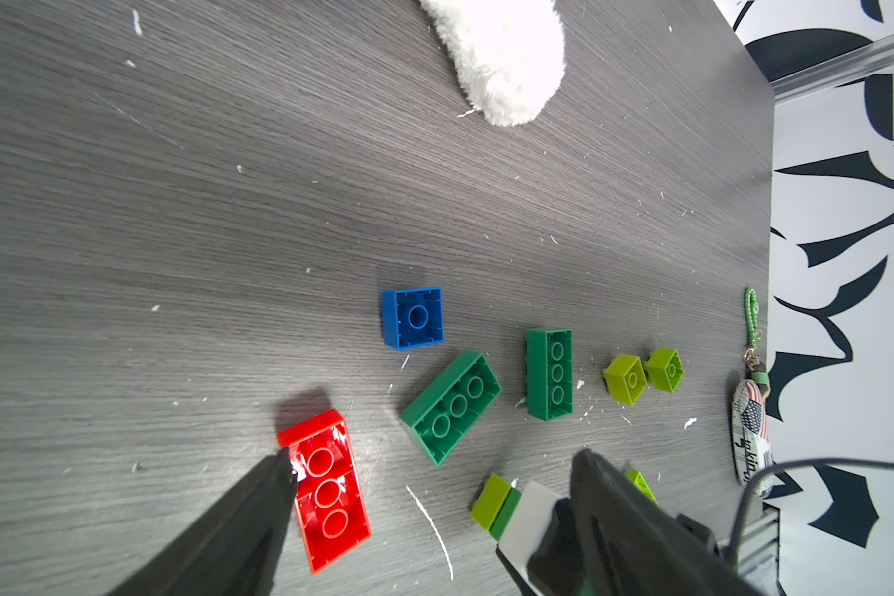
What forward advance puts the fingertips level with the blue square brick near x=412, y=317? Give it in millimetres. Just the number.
109

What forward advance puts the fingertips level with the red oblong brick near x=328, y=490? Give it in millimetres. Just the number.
46

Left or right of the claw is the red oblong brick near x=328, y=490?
left

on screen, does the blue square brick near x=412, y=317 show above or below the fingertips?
above

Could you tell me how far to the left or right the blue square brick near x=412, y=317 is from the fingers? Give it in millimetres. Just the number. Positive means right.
-8

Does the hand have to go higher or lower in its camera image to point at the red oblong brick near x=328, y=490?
down

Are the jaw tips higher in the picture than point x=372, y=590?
yes

